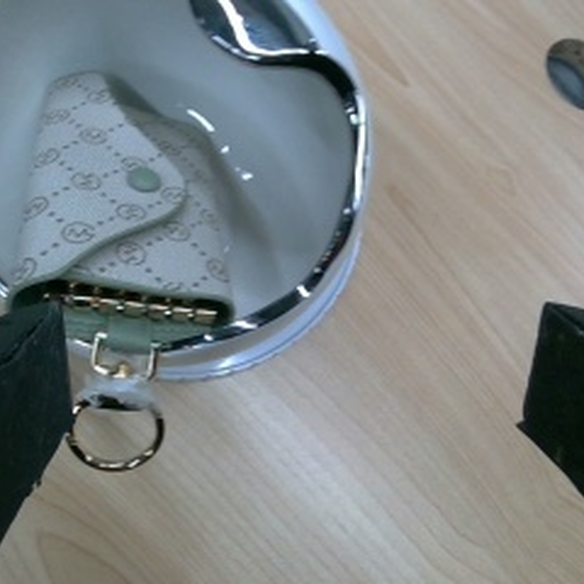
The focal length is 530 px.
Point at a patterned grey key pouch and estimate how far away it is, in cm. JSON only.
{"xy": [122, 249], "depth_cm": 14.9}
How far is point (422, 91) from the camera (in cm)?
29.0
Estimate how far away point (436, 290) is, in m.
0.264
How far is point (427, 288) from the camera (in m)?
0.263
